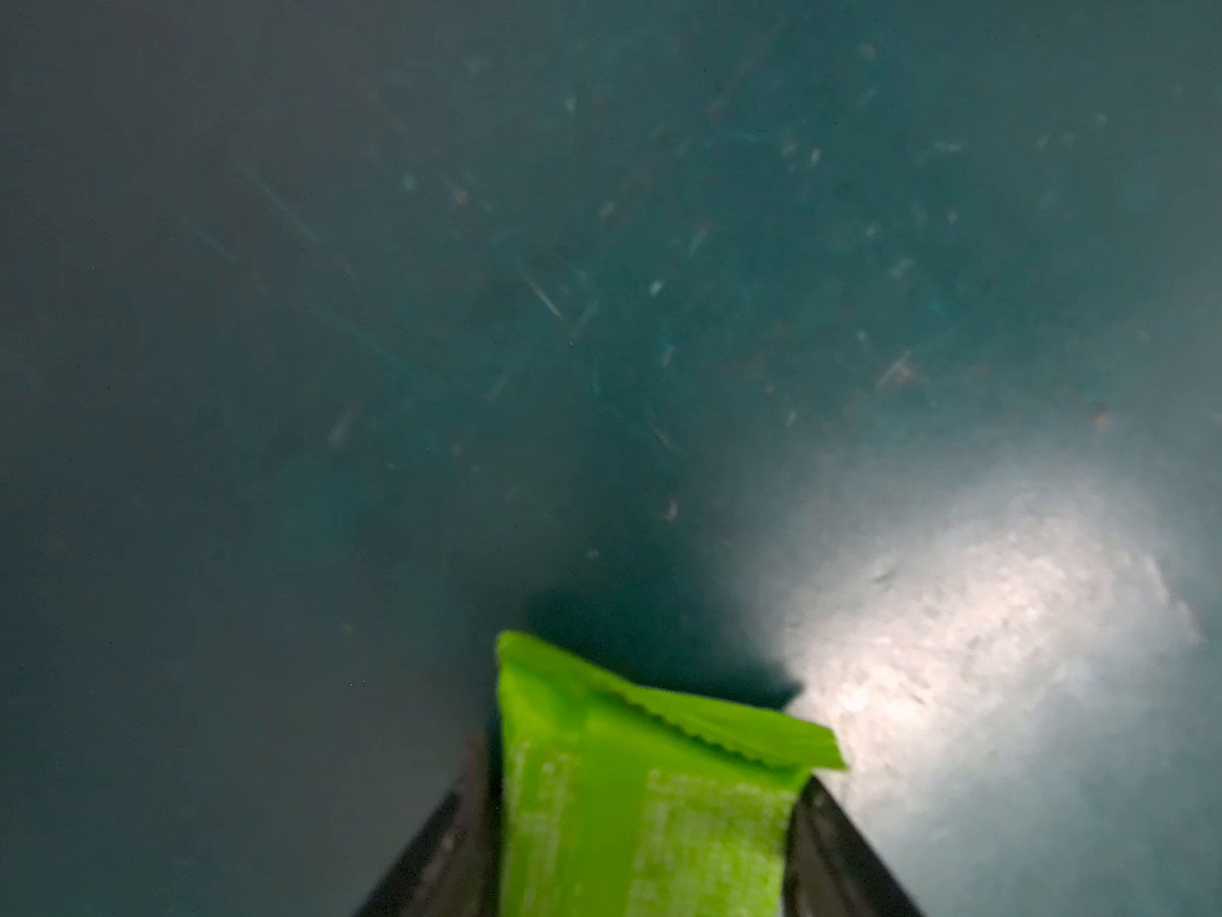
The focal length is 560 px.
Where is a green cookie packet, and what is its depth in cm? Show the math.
Pixel: (653, 784)
Endpoints: (502, 817), (787, 826)
Size in pixels = sqrt((787 - 502)^2 + (826 - 817)^2) = 285 px
Physical size: about 3.9 cm
Distance = focal length * physical size / size in pixels = 560 * 3.9 / 285 = 7.7 cm
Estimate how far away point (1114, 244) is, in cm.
8.3
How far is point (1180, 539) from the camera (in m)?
0.088
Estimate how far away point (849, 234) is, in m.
0.083
